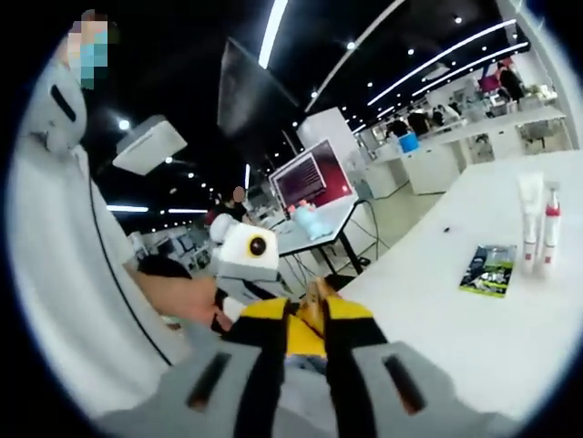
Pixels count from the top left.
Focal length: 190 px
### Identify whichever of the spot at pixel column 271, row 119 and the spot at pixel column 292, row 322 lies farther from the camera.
Comparing the spot at pixel column 292, row 322 and the spot at pixel column 271, row 119, the more distant object is the spot at pixel column 271, row 119.

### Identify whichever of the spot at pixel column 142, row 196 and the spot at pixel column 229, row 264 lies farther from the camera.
Comparing the spot at pixel column 229, row 264 and the spot at pixel column 142, row 196, the more distant object is the spot at pixel column 142, row 196.

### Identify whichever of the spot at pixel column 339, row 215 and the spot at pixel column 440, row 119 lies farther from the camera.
Comparing the spot at pixel column 440, row 119 and the spot at pixel column 339, row 215, the more distant object is the spot at pixel column 440, row 119.

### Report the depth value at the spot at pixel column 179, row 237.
In this image, the depth of the spot at pixel column 179, row 237 is roughly 470.6 centimeters.

